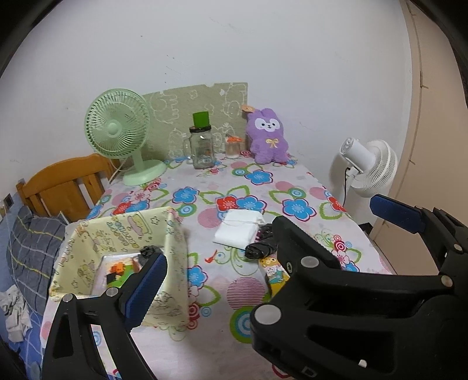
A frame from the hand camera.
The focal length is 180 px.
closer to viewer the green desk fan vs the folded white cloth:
folded white cloth
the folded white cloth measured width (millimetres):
74
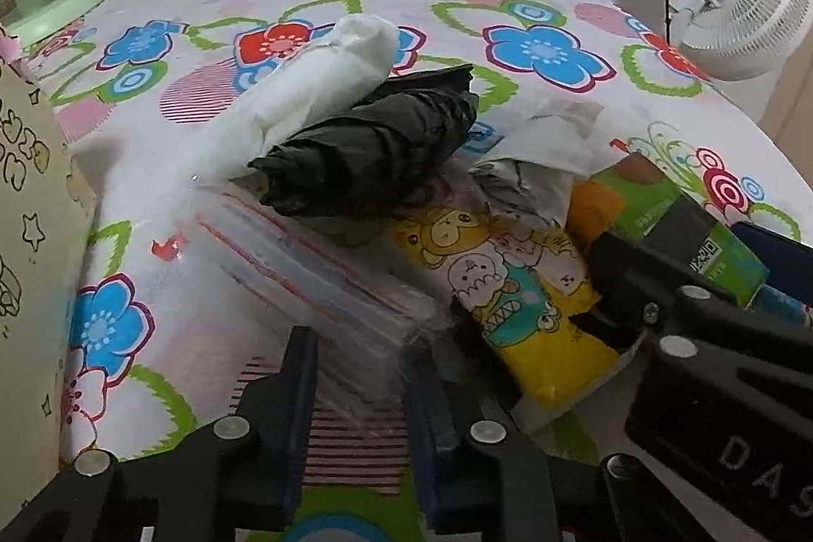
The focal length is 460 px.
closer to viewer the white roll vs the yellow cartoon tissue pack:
yellow cartoon tissue pack
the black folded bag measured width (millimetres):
34
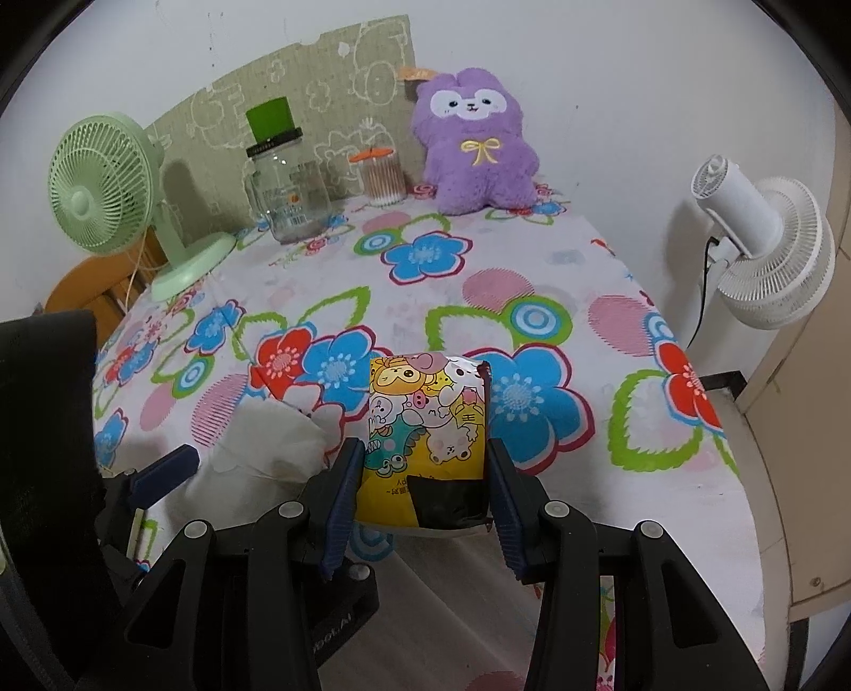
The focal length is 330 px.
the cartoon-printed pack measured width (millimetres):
42
